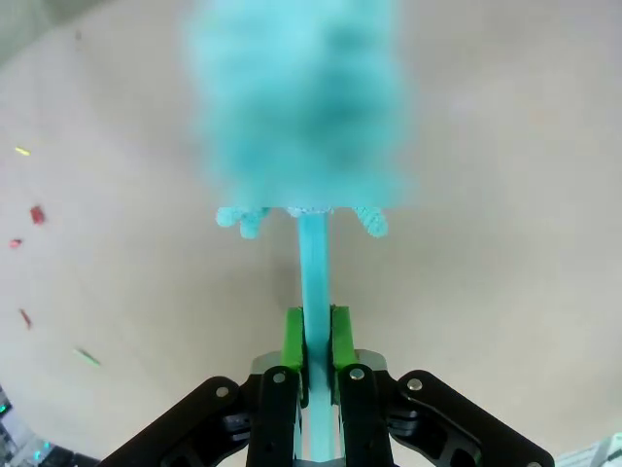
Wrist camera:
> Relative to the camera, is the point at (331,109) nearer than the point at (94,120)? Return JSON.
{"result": true}
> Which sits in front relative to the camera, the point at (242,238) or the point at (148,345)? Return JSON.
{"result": "point at (242,238)"}
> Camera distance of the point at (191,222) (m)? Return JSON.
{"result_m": 0.218}
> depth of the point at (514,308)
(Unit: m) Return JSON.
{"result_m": 0.209}
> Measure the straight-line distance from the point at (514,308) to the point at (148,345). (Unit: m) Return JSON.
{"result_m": 0.273}
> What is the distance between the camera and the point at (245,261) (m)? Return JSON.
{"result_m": 0.220}
